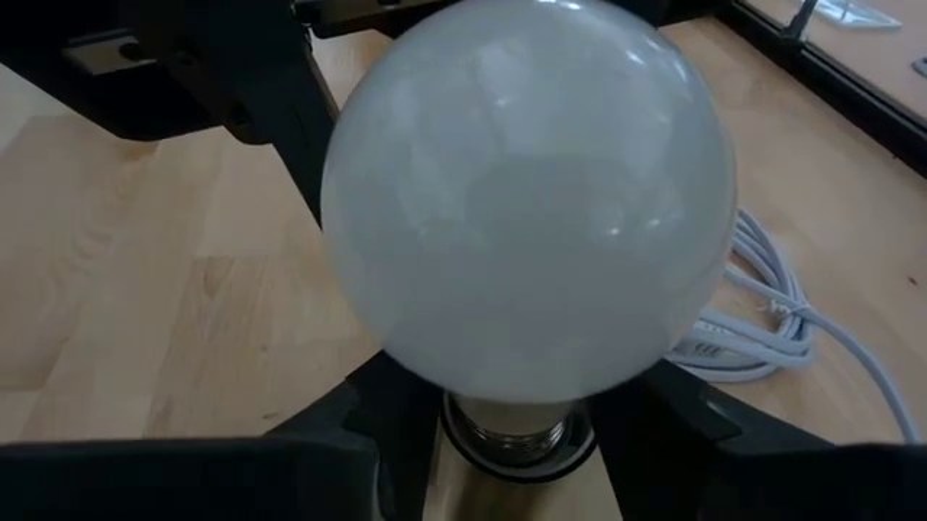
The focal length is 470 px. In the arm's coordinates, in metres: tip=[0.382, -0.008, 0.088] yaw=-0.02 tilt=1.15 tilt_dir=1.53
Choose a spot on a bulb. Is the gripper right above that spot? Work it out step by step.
Bulb: pixel (529, 178)
Where the gripper would land: (512, 343)
Offset right in the image ≈ -0.007 m (as if seen from straight overhead; perspective puts the point's pixel right of the landing spot)
Offset up in the image ≈ -0.017 m (as if seen from straight overhead; perspective puts the point's pixel above the landing spot)
Image right, in the arm's axes = (cos(yaw), sin(yaw)) = (cos(-0.02), sin(-0.02)) = (1.000, -0.020)
Image up, in the arm's axes = (-sin(yaw), cos(yaw)) = (0.020, 1.000)
Move = offset right × image right + offset up × image up = -0.007 × (1.000, -0.020) + (-0.017) × (0.020, 1.000) = (-0.007, -0.017) m
Target = tip + move = (0.382, -0.008) + (-0.007, -0.017) = (0.375, -0.025) m
Distance to move = √((-0.007)² + (-0.017)²) = 0.018 m
Lined up (within 0.02 m)? 0.018 < 0.02, so yes
